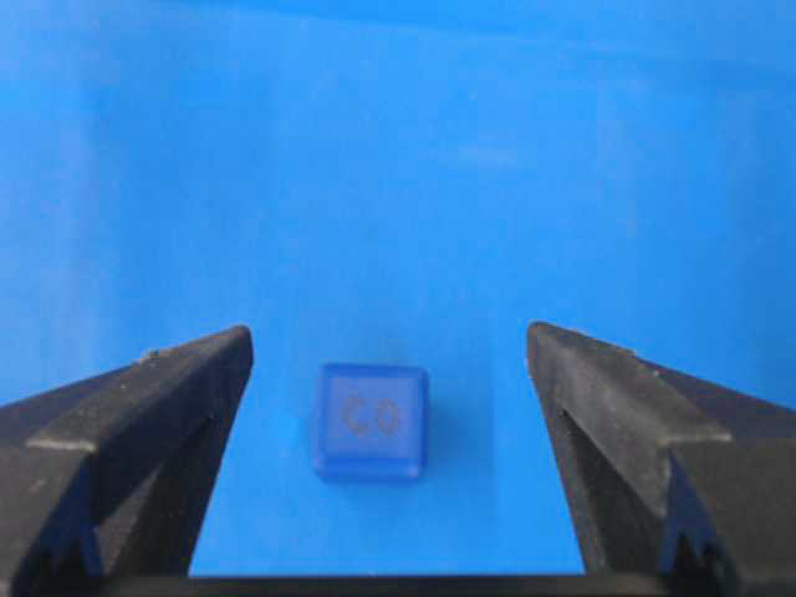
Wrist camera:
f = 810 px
**I'm curious how wide the blue block is. I need it in centimetres. A rough figure will do.**
roughly 4 cm

